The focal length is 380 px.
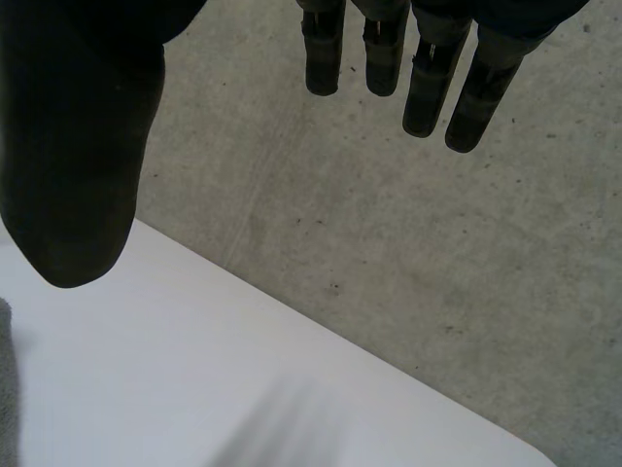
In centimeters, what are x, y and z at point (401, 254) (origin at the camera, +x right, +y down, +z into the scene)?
(15.9, 4.1, 64.6)

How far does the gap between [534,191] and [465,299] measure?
19.8 cm

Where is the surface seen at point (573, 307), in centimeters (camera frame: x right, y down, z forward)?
(40.7, 11.9, 58.0)

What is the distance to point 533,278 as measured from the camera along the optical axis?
592mm

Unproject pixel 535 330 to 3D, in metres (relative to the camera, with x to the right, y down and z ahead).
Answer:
(0.360, 0.158, 0.599)

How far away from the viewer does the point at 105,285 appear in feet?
1.692

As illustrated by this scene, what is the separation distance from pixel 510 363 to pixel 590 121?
0.387m

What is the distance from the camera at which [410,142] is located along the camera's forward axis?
623mm

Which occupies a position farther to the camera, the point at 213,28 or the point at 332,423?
the point at 213,28

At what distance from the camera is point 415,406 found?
0.579 m

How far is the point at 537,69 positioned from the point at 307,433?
1.948 ft

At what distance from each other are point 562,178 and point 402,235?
0.249 m

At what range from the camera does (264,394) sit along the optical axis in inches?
18.32

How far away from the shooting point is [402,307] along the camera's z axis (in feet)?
2.150

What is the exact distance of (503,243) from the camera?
0.599 meters

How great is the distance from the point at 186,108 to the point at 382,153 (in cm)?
38.5

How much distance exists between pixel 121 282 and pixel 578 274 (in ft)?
2.212

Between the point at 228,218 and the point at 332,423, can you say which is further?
the point at 228,218

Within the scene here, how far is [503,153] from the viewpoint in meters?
0.585

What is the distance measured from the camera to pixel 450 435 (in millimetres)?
545
